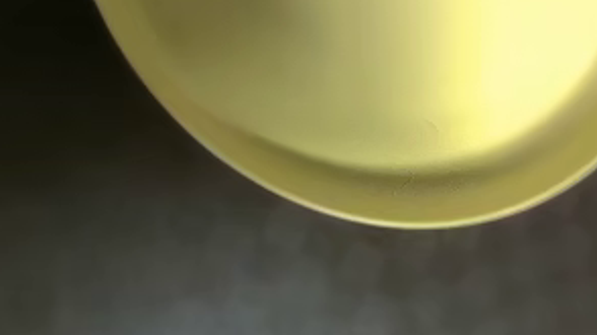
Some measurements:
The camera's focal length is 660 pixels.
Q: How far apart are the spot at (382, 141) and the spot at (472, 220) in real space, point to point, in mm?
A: About 35 millimeters apart.
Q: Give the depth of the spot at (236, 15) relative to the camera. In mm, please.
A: It's about 186 millimeters away.
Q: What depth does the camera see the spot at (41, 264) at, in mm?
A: About 178 millimeters from the camera.
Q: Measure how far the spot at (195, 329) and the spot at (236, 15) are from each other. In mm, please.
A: Just about 88 millimeters.
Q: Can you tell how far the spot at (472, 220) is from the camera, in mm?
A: I'd say 182 millimeters.
